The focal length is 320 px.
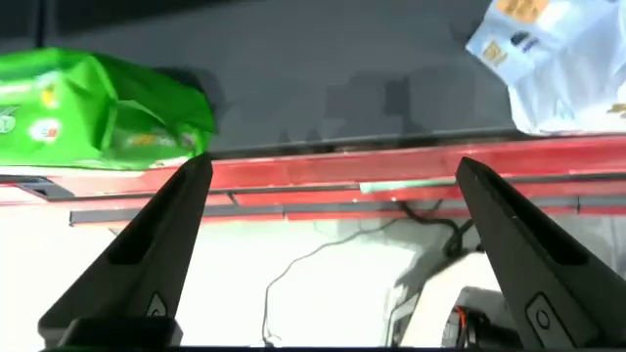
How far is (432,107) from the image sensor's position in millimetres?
239

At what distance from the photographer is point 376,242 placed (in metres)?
1.130

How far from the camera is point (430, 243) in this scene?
1087 mm

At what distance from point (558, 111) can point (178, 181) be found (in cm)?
20.3

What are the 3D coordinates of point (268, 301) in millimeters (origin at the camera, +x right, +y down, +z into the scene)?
(-161, 464, 1225)

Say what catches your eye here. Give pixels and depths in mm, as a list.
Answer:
- shelf (323, 79): 263 mm
- green pack (98, 108): 179 mm

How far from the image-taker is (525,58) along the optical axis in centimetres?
19.2

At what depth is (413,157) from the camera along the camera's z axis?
242mm

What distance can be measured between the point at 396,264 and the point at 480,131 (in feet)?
3.160

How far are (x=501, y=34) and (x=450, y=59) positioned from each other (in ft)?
0.152

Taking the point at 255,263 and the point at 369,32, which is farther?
the point at 255,263

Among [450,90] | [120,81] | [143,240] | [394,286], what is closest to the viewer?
[143,240]

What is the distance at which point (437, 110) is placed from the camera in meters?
0.237

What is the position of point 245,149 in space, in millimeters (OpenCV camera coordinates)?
(-56, -27, 276)

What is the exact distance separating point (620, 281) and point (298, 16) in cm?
27.4

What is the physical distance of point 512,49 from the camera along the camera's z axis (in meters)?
0.197

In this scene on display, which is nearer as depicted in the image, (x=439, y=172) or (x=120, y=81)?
(x=120, y=81)

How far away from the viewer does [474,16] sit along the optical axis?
238 mm
